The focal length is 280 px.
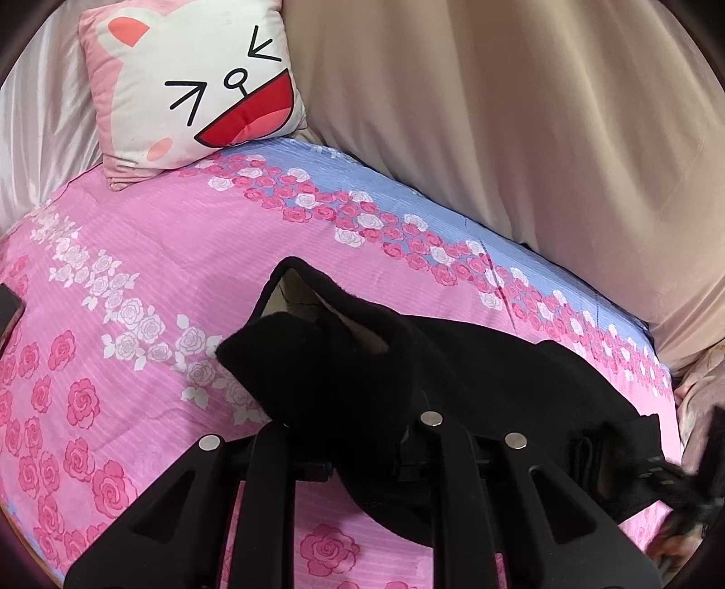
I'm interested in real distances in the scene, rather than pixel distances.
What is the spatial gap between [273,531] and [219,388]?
0.15 metres

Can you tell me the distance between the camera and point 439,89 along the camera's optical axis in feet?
0.98

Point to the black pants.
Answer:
[476, 362]

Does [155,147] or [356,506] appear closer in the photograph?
[356,506]

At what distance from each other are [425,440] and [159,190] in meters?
0.39

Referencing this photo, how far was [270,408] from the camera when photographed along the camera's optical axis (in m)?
0.08

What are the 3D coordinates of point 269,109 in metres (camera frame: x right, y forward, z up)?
(-0.143, 0.354, 0.294)

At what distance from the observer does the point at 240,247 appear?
0.26 meters

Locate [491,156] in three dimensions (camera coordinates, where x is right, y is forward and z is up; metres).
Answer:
(0.193, 0.342, 0.205)

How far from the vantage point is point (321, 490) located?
0.14 meters

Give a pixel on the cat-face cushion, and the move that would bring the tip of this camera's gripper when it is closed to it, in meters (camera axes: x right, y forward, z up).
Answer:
(195, 86), offset (-0.217, 0.111, 0.312)

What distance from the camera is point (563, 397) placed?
9.18 inches

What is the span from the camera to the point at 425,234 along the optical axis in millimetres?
377

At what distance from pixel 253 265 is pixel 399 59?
340mm

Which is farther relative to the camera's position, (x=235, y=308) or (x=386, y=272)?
(x=386, y=272)

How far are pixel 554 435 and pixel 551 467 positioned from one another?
0.741 feet

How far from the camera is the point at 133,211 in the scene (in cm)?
24.1

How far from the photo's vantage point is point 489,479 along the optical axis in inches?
2.62

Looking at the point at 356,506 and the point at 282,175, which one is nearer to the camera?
the point at 356,506

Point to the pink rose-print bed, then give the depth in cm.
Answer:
(149,253), 21.4 cm
